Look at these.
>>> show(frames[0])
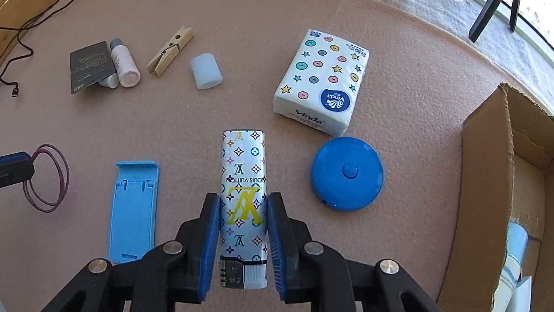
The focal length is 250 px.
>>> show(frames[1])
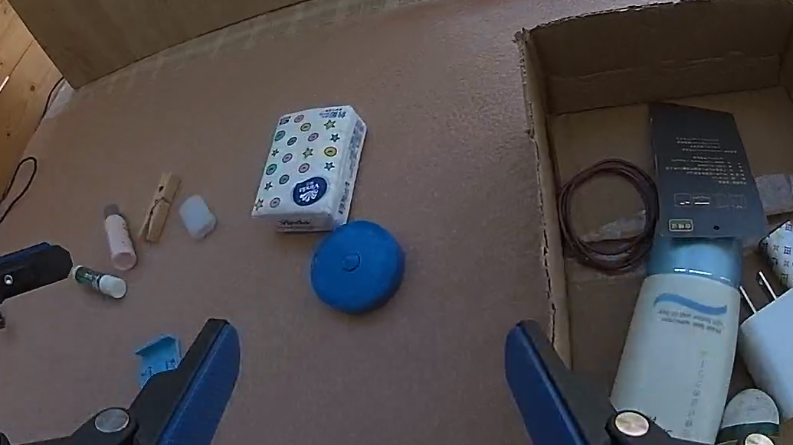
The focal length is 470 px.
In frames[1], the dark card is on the right.
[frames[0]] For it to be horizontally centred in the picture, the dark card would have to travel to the right.
